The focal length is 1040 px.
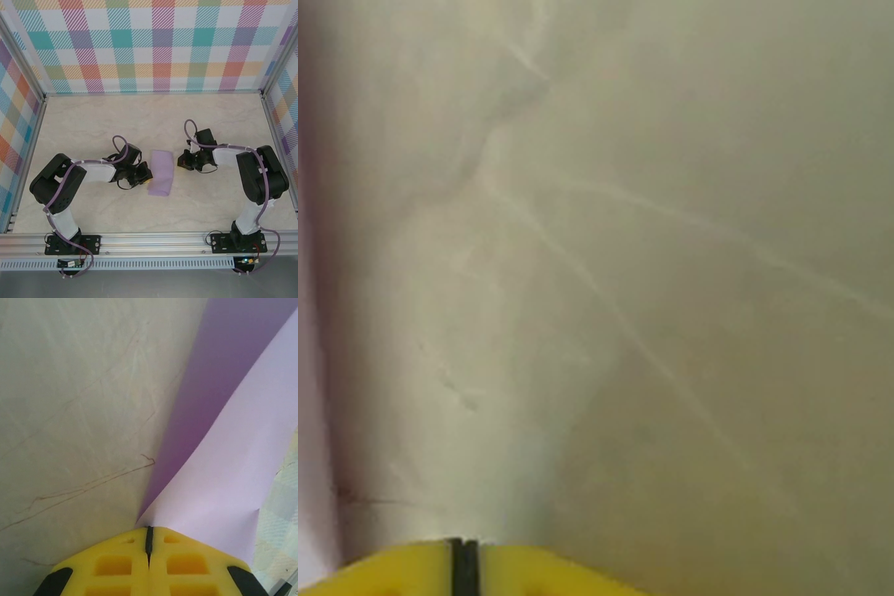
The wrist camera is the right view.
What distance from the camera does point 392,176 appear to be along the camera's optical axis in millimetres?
94

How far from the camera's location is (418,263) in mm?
96

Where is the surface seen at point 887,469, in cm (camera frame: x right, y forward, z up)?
(2.0, 7.7, -1.2)

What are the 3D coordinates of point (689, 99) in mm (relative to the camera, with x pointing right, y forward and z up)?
(7, 76, 14)

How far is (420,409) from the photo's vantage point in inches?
4.00

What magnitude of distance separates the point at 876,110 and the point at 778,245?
0.012 meters

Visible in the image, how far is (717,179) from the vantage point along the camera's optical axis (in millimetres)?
77

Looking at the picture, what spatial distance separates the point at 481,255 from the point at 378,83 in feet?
0.060

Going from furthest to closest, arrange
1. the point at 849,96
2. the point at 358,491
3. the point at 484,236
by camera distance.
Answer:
1. the point at 358,491
2. the point at 484,236
3. the point at 849,96

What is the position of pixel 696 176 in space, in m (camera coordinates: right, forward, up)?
(0.007, 0.078, 0.009)

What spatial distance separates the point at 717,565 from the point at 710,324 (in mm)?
21

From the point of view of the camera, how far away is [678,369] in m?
0.084

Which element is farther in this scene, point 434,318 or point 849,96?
point 434,318

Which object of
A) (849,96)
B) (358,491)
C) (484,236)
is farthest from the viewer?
(358,491)

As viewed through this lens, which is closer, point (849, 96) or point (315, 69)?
point (849, 96)

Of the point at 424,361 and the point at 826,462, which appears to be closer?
the point at 826,462

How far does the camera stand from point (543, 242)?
0.087m

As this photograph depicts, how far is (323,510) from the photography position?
0.375 ft

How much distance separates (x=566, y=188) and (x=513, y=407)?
2.2 centimetres

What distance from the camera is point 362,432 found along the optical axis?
0.352 feet

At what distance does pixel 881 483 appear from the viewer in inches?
3.05
